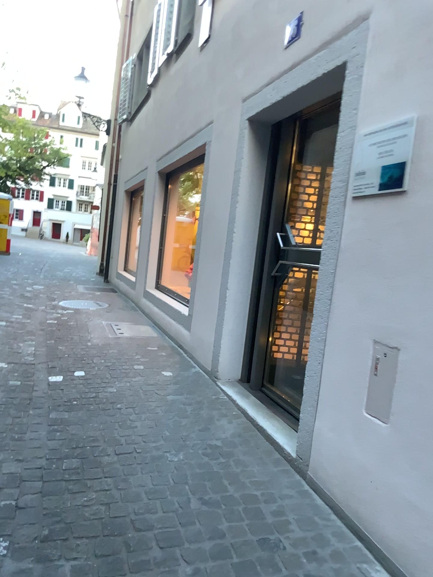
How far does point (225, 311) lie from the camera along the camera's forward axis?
12.6 ft

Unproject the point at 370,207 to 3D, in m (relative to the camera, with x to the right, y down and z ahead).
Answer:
(0.69, -0.33, 2.14)

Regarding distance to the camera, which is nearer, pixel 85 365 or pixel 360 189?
pixel 360 189

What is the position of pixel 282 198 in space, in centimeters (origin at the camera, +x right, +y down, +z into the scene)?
(50, -63, 359)

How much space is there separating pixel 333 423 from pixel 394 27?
1785mm

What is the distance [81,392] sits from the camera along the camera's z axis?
10.9 ft

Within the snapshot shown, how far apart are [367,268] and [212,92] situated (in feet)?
10.3

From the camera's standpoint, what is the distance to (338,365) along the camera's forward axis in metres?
2.26

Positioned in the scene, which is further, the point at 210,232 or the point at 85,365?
the point at 210,232

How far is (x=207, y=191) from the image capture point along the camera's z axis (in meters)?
4.48

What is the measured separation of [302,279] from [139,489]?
2149mm

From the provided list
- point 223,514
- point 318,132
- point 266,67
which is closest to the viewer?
point 223,514

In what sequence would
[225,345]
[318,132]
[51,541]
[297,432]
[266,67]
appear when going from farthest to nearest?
[318,132], [225,345], [266,67], [297,432], [51,541]

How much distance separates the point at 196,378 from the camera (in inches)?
151

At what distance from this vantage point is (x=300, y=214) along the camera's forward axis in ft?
13.0

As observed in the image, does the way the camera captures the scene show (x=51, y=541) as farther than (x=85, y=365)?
No

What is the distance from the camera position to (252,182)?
12.1ft

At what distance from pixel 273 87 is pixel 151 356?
249cm

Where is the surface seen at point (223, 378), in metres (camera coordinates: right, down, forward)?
(0.06, 0.76, 3.77)

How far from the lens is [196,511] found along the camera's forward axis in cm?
204

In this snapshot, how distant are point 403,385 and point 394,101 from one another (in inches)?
46.2

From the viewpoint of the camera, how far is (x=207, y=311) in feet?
13.7

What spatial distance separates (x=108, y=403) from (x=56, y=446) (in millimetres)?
663
